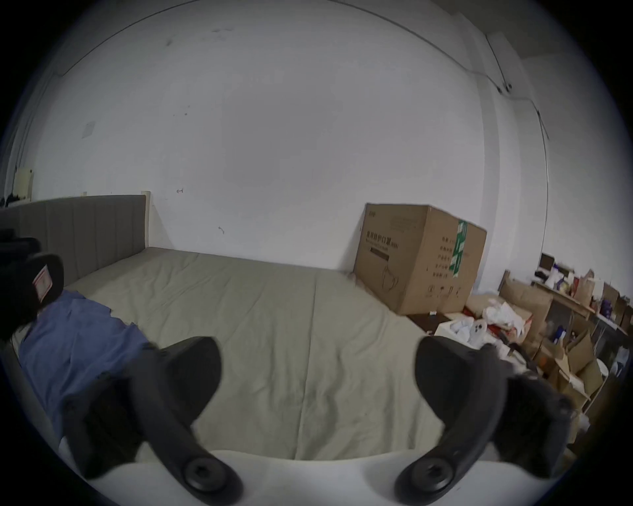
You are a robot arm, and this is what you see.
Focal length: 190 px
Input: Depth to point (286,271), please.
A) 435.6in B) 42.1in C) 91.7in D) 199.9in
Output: B
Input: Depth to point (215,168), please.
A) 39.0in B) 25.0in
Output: A
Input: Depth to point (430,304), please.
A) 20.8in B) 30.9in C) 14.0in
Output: B
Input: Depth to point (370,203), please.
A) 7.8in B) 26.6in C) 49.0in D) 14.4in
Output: C
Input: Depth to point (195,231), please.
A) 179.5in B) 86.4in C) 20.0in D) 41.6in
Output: D
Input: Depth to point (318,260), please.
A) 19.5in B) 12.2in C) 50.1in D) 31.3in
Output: C
